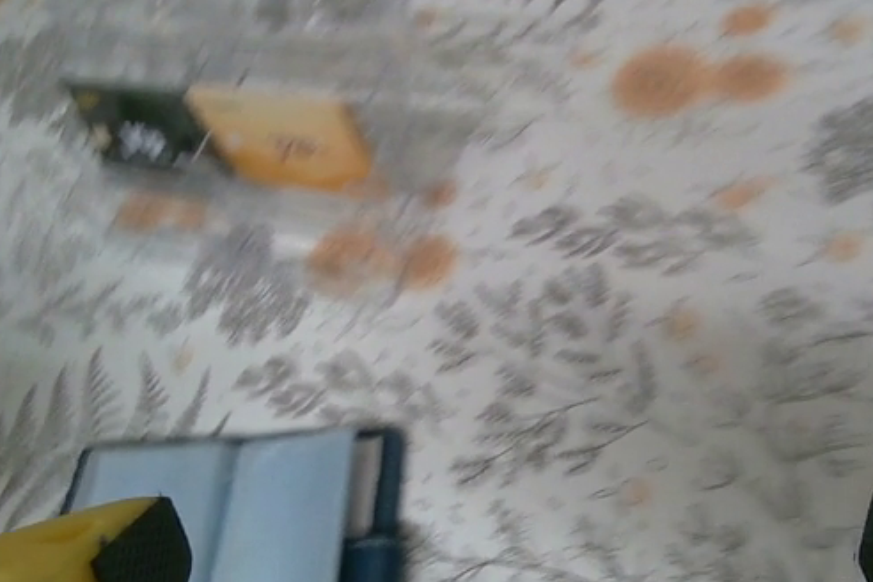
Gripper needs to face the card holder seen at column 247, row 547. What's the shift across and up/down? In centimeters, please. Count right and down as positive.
(-10.3, 13.7)
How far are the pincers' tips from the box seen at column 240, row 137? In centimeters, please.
27.1
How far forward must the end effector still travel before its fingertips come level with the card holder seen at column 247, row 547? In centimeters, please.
12.3
